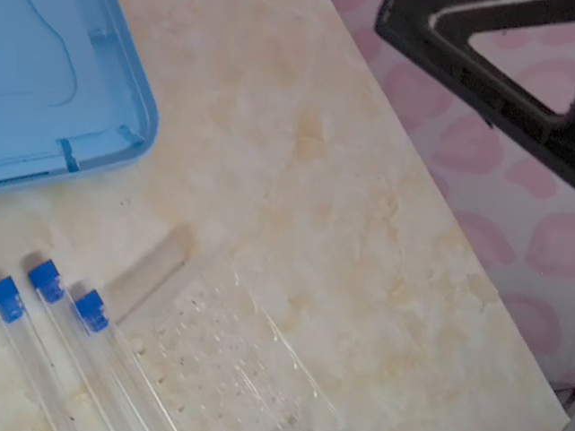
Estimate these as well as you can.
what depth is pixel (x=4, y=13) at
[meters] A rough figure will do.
Approximately 0.35 meters.
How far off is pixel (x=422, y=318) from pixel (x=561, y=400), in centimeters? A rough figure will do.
Approximately 19 centimeters.
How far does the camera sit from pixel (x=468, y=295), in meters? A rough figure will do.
Approximately 0.57 meters.
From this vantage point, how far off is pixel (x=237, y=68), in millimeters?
Approximately 482 millimeters.
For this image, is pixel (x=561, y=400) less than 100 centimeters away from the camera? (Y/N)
Y.
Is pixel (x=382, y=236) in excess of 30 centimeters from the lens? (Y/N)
Y.
